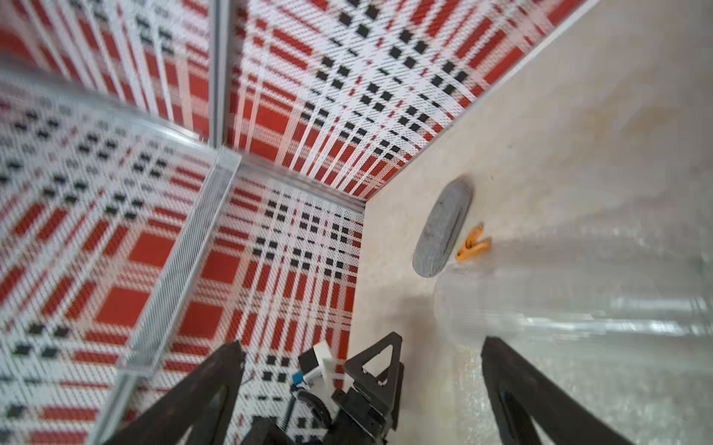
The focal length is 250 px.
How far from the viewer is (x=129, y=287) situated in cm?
51.4

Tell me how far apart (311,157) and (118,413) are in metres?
0.619

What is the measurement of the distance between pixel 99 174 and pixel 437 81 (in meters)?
0.760

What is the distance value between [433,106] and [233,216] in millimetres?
563

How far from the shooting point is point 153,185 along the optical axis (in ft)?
1.978

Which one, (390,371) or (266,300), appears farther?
(266,300)

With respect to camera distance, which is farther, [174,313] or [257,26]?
[174,313]

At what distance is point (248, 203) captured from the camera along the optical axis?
2.307ft

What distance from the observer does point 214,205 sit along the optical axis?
617mm

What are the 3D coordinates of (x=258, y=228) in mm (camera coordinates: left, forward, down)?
(278, 691, 27)

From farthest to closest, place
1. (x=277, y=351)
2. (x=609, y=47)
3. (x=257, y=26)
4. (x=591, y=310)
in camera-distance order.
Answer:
1. (x=277, y=351)
2. (x=257, y=26)
3. (x=609, y=47)
4. (x=591, y=310)

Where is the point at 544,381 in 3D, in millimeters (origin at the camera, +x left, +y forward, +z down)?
(-53, 71, 43)

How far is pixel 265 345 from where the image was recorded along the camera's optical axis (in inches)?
23.70

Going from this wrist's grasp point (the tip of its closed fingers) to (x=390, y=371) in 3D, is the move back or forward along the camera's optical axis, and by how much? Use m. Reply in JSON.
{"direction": "forward", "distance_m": 0.200}

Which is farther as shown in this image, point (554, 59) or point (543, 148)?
point (554, 59)

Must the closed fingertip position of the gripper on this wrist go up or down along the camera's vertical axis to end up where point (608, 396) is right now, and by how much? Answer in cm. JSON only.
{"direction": "down", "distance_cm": 8.7}

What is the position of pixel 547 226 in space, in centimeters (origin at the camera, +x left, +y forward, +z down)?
(-22.0, 29.2, 0.9)

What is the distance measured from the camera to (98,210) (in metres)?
0.535

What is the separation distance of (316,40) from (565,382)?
564mm

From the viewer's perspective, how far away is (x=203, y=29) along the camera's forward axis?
444mm

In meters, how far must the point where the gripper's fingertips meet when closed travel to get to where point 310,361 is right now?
0.298

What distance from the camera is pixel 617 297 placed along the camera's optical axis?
220mm

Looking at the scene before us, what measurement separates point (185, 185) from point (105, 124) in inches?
8.39

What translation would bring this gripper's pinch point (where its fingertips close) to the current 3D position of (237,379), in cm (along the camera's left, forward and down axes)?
(4.7, 0.0, 0.7)

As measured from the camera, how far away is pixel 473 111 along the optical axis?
1.560 feet

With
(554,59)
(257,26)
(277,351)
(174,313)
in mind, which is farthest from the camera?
(277,351)

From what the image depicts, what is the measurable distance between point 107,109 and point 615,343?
974mm
